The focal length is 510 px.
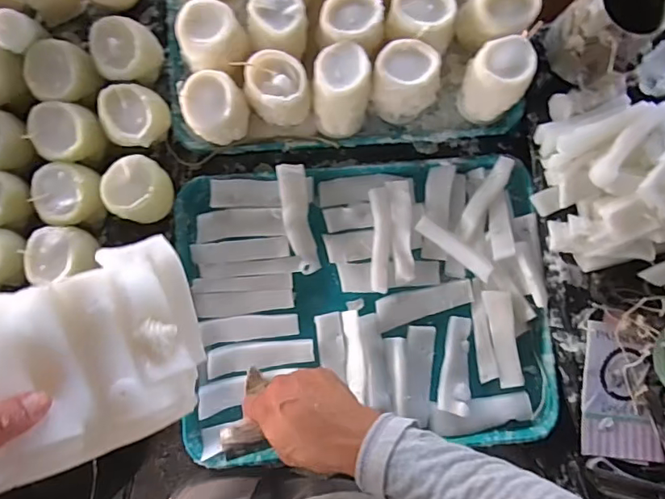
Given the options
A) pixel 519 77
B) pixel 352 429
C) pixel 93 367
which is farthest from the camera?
pixel 519 77

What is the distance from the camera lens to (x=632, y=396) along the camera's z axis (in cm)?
56.9

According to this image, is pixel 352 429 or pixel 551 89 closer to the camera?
pixel 352 429

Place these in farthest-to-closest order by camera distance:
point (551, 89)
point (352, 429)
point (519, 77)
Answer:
1. point (551, 89)
2. point (519, 77)
3. point (352, 429)

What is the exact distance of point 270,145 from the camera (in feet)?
2.082

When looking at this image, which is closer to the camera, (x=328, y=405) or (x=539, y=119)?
(x=328, y=405)

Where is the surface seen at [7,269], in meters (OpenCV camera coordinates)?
(-0.357, 0.022, 0.557)

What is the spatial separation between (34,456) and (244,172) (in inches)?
15.68

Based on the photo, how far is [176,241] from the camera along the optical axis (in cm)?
61.3

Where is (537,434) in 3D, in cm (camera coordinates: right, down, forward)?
(23.8, 21.5, 58.7)

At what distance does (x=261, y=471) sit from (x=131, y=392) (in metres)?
0.268

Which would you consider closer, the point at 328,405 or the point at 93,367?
the point at 93,367

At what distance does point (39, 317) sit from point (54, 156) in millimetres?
303

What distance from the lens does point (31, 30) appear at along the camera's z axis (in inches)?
22.65

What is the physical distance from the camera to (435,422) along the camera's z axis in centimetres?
59.4

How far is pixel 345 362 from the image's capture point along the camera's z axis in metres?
0.604

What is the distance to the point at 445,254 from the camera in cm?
61.8

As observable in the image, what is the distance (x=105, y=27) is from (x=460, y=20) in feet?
1.358

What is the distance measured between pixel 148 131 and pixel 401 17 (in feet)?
1.028

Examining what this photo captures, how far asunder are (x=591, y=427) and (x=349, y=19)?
524mm

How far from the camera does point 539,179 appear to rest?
60.5 cm

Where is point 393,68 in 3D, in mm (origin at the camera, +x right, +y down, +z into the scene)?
(66, -197, 550)

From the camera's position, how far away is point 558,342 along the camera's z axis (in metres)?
0.588
